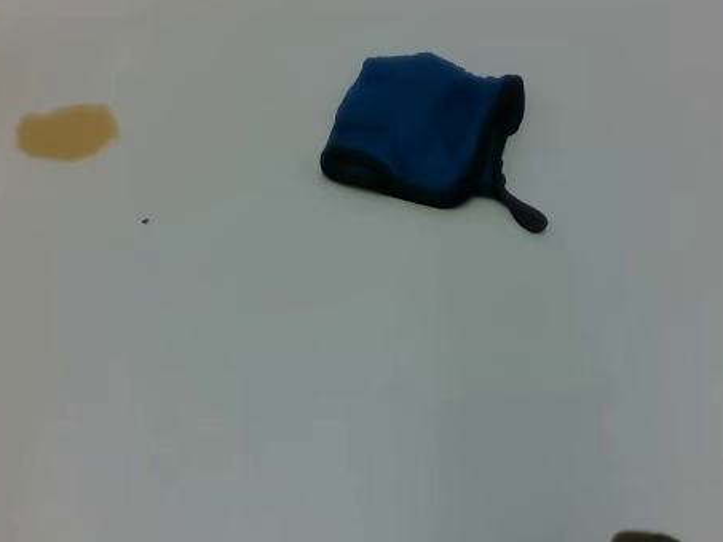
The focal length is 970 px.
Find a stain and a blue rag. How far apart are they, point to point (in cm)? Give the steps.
Stain: at (71, 134), depth: about 63.9 cm
Blue rag: at (422, 128), depth: about 62.4 cm
Gap across the image: about 22.9 cm
Depth gap = 63.9 - 62.4 = 1.5 cm
Total distance = sqrt(gap across the image^2 + depth gap^2) = sqrt(22.9^2 + 1.5^2) = 22.9 cm
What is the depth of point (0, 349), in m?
0.55
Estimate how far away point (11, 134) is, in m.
0.64
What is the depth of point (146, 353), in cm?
54.7
